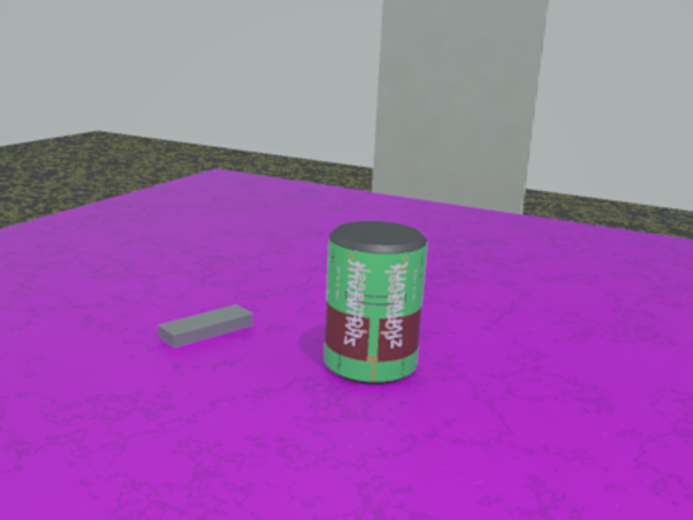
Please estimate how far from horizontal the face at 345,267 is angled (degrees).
90
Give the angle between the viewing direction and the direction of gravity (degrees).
72
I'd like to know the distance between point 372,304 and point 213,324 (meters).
0.161
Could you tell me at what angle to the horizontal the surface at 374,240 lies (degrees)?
2
